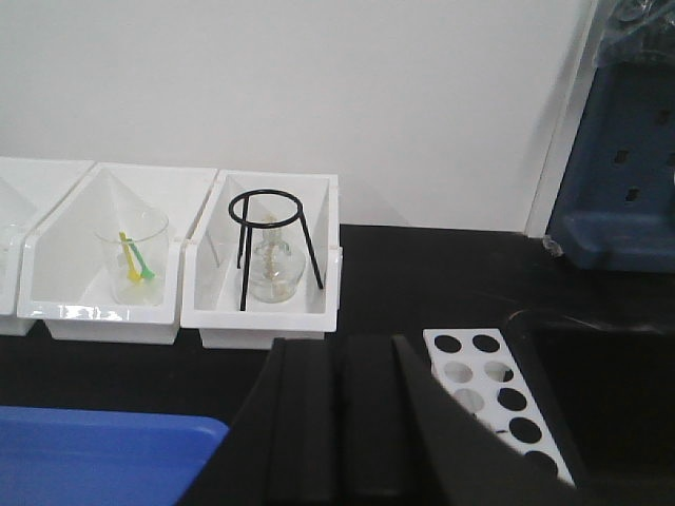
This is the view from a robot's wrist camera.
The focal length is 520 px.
The range from the camera to the spot at x=141, y=215 is 69 cm.
The spot at x=57, y=144 has a depth from the camera of 73 cm.
The actual distance between the spot at x=467, y=195 and the spot at x=57, y=144 is close to 59 cm.
In the real scene, the spot at x=141, y=215 and the spot at x=550, y=264 are separated by 56 cm, point to point.
